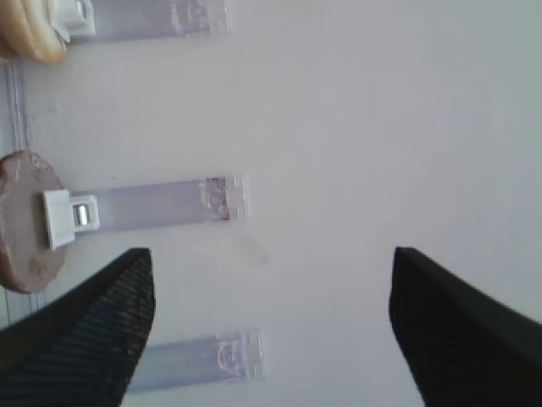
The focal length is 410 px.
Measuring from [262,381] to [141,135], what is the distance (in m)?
0.221

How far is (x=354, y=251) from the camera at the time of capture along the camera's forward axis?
13.37 inches

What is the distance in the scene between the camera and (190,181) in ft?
1.084

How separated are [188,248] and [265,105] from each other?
13.0 centimetres

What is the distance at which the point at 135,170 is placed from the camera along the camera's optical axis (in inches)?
12.92

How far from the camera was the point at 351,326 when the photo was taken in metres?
0.342

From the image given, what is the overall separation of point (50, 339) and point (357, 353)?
311 millimetres

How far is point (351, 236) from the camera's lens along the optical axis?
1.113ft

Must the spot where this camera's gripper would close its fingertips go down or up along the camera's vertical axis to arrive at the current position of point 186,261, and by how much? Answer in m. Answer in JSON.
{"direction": "down", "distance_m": 0.032}

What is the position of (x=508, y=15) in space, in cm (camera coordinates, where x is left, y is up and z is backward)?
(-19.2, 14.3, -34.1)

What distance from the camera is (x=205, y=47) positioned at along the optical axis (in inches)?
12.92

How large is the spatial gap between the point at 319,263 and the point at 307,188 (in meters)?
0.062

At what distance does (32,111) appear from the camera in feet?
1.061

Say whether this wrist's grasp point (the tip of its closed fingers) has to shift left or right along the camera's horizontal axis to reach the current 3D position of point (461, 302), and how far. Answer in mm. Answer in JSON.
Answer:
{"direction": "right", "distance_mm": 40}

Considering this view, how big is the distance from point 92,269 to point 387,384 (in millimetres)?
257

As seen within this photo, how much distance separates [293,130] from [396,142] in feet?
0.280

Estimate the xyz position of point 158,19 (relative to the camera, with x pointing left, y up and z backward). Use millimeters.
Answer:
(90, 134, -325)

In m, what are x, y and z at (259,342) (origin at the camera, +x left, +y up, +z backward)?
(0.011, -0.124, -0.338)

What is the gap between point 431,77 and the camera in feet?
1.112

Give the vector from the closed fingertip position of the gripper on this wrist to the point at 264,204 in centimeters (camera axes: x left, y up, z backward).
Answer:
(0.7, 1.3, -21.2)

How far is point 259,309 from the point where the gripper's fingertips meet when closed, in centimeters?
22.7

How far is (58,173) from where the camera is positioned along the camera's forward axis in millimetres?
326
